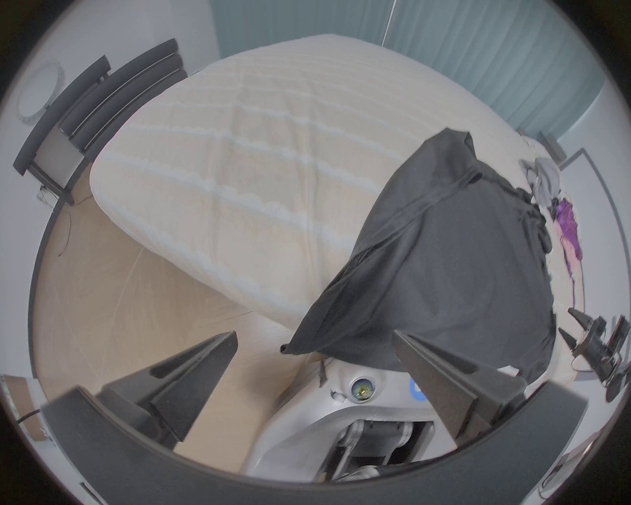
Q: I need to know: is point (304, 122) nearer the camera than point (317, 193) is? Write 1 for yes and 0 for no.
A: 0
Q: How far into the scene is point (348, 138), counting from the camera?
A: 20.2 centimeters
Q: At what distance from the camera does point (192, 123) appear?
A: 19.0 centimeters
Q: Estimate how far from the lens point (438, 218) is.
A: 16.8 centimeters
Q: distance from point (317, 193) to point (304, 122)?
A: 12.8 centimeters
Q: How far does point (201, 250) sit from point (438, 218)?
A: 25.7 centimeters
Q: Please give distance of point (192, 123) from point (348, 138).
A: 24.4 centimeters
